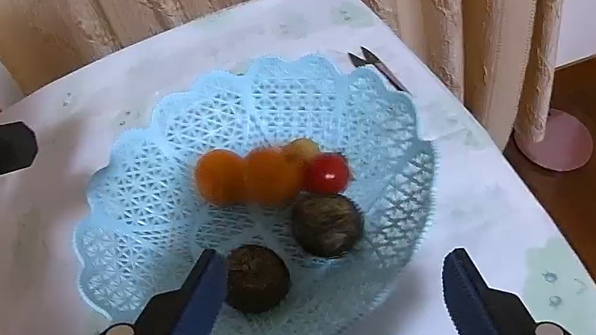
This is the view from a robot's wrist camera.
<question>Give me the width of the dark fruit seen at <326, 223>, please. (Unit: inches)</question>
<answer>~1.5in.</answer>
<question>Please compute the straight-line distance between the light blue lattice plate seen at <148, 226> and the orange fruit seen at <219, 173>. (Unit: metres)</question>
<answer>~0.061m.</answer>
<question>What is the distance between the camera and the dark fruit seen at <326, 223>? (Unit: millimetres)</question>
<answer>~210mm.</answer>
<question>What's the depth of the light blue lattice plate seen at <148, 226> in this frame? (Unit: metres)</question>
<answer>~0.239m.</answer>
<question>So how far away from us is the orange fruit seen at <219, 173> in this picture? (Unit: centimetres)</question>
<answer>~24.6cm.</answer>
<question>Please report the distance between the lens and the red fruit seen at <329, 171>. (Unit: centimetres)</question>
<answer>~23.4cm.</answer>
